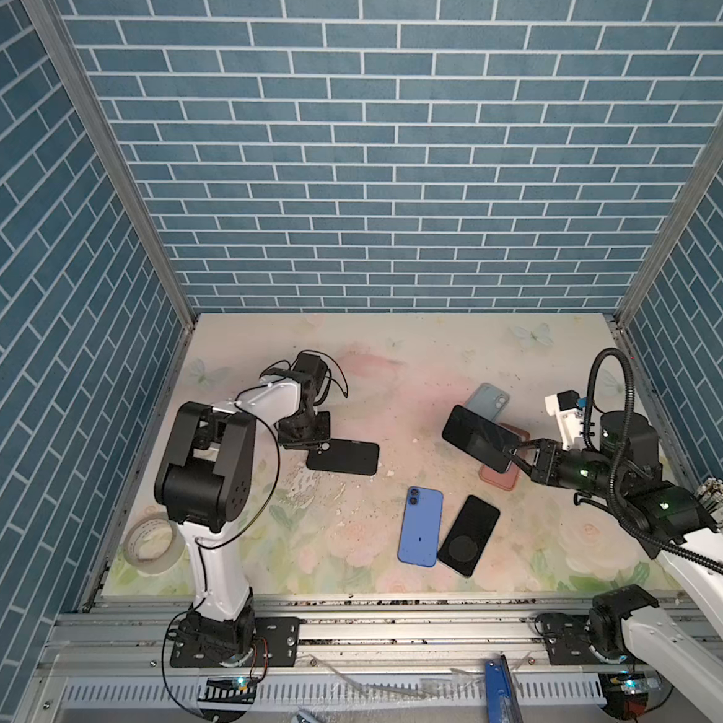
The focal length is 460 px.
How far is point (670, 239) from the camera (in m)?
1.069
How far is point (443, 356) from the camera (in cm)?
116.3
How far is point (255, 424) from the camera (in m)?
0.555
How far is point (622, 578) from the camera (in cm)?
82.1
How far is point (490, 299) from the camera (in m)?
1.235
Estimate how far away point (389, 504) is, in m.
0.909
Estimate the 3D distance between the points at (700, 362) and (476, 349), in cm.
48.4
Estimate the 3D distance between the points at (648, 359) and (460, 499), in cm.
64.8
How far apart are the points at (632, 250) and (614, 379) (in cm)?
32.0
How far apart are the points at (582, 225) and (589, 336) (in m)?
0.315
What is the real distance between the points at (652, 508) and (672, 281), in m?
0.739
